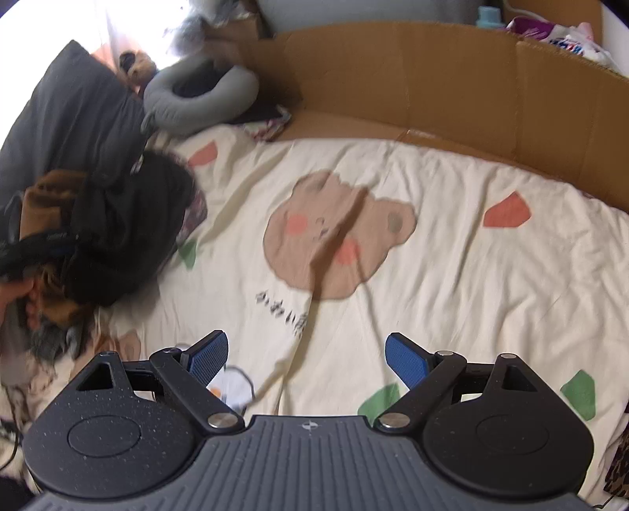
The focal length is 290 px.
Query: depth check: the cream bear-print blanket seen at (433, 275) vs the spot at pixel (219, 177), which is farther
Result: the spot at pixel (219, 177)
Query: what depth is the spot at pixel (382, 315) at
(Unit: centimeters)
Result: 30.3cm
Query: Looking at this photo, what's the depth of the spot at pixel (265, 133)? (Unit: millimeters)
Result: 613mm
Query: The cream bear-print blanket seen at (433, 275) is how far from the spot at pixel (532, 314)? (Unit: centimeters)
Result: 12.5cm
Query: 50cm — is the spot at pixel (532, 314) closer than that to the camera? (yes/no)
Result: yes
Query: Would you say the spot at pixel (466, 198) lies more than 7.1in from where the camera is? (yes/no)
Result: yes
